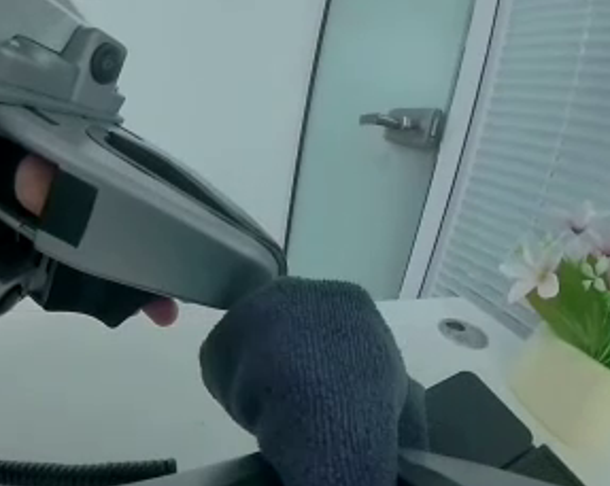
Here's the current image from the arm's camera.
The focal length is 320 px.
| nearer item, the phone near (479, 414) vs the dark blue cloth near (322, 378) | dark blue cloth |
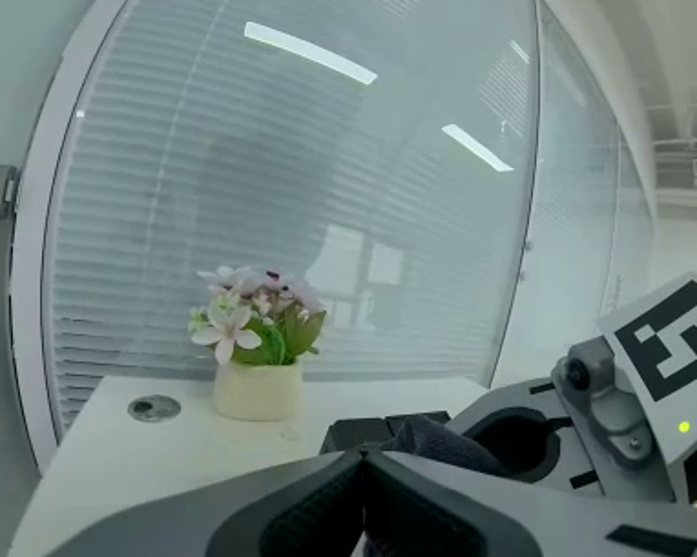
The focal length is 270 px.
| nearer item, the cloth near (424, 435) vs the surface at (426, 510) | surface at (426, 510) |
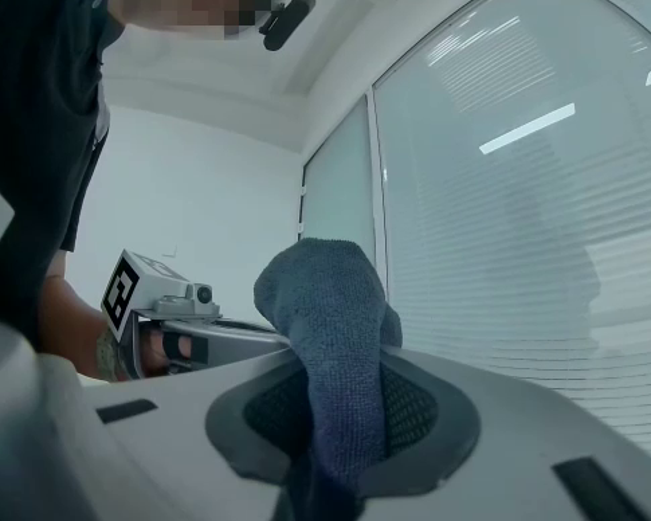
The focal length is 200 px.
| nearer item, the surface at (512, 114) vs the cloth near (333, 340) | cloth near (333, 340) |
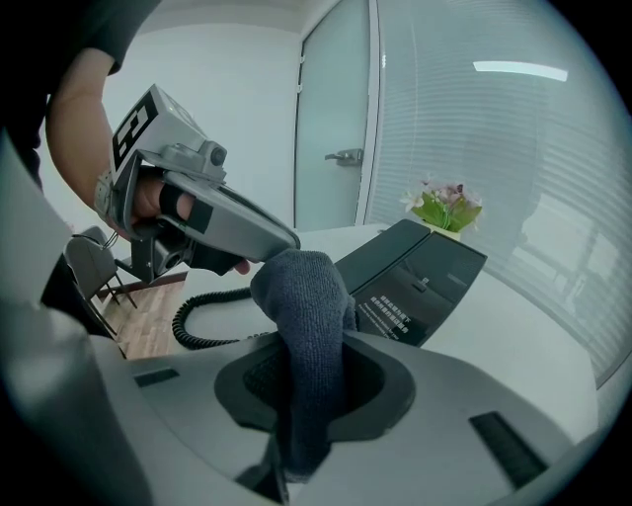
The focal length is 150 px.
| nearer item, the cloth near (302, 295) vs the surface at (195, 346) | cloth near (302, 295) |
